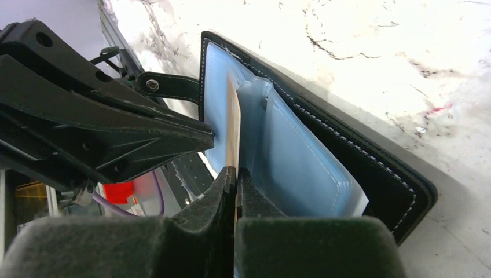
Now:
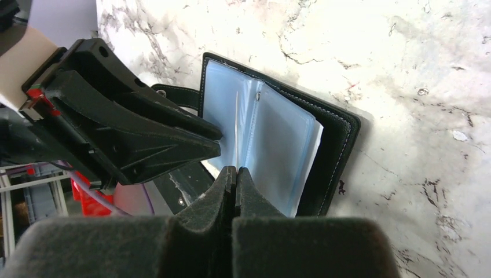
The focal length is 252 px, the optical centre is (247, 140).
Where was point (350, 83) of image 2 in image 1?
[431, 105]
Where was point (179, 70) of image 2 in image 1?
[177, 52]
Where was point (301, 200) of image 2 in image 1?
hidden
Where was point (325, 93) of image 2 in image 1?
[377, 114]
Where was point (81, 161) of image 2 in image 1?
moved
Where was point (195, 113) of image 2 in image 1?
[195, 108]
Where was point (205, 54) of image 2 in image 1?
[203, 33]
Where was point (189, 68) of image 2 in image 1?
[188, 50]
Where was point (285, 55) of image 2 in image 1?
[313, 43]
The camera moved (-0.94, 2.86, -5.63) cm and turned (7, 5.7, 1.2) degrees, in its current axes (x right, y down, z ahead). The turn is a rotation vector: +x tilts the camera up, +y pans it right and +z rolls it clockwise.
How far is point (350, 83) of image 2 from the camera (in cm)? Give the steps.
Same point in image 1: (431, 105)
Lens distortion: small
Without the rotation = (431, 105) rotated by (-7, -5.7, -1.2) degrees = (393, 134)
Disparity in y = 134 - 83 = 51 px
Pixels from centre = 134 - 140 = -6 px
Depth = (focal length * move down - pixels from centre * move ahead) / disparity = (252 * 2.86 - (-6) * (-5.63)) / 51 = (720.72 - 33.78) / 51 = 686.94 / 51 = 13.5 cm
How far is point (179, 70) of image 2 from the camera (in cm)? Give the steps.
Same point in image 1: (177, 52)
Lens distortion: small
Without the rotation = (177, 52) rotated by (-7, -5.7, -1.2) degrees = (151, 85)
Disparity in x = 151 - 179 = -28 px
Pixels from centre = 151 - 247 = -96 px
Depth = (focal length * move right - pixels from centre * move ahead) / disparity = (252 * (-0.94) - (-96) * (-5.63)) / (-28) = (-236.88 - 540.48) / (-28) = -777.36 / (-28) = 27.8 cm
